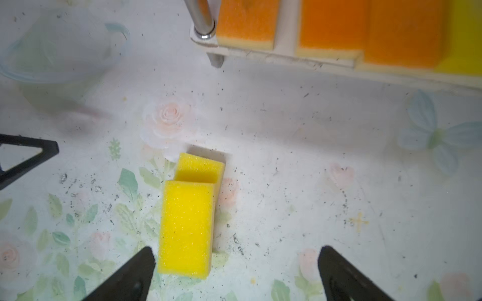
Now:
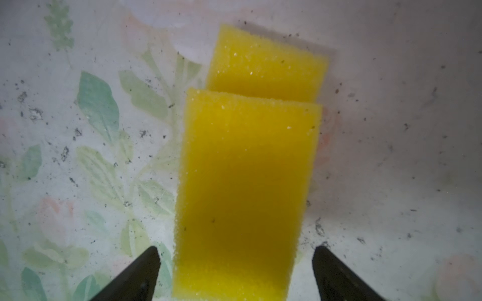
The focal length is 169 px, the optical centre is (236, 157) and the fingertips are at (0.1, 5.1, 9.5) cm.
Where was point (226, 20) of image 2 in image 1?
[185, 144]
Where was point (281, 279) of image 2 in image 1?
[203, 261]
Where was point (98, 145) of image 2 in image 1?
[126, 202]
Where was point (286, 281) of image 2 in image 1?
[205, 262]
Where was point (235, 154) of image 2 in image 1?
[182, 204]
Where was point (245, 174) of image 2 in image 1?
[186, 212]
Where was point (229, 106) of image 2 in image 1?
[180, 186]
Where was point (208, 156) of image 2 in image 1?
[172, 205]
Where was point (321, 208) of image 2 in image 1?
[235, 227]
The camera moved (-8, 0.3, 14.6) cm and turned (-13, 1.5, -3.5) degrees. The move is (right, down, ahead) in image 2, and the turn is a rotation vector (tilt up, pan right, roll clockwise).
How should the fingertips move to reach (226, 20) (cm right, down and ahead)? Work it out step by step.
Same point in image 1: (185, 144)
Lens distortion: small
With the camera's turn undone = (185, 144) rotated by (13, -1.5, 3.5) degrees = (180, 100)
Parallax in y = 100 - 20 = 80 px
Pixels from centre = 100 - 157 = -57 px
Depth = (focal length * move down - pixels from centre * move ahead) / parallax = (169 * 0.3 - (-57) * 14.6) / 80 = (50.7 - (-832.2)) / 80 = 882.9 / 80 = 11.0 cm
Right of the camera ≈ -0.7 cm
Down from the camera ≈ -8.3 cm
From the fingertips = (right, down, depth) - fingertips = (-0.7, -8.3, 11.0) - (0.1, 5.1, 9.5) = (-0.8, -13.4, 1.5) cm
Would the fingertips close on that exact spot? no
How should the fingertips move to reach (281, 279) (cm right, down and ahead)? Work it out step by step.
Same point in image 1: (203, 261)
Lens distortion: small
With the camera's turn undone = (203, 261) rotated by (13, -1.5, 3.5) degrees = (197, 212)
Parallax in x = 197 - 281 = -84 px
Pixels from centre = 197 - 236 = -39 px
Depth = (focal length * move right - pixels from centre * move ahead) / parallax = (169 * (-8) - (-39) * 14.6) / (-84) = (-1352 - (-569.4)) / (-84) = -782.6 / (-84) = 9.3 cm
Right of the camera ≈ 2.4 cm
Down from the camera ≈ 6.3 cm
From the fingertips = (right, down, depth) - fingertips = (2.4, 6.3, 9.3) - (0.1, 5.1, 9.5) = (2.3, 1.2, -0.2) cm
Would the fingertips close on that exact spot? maybe
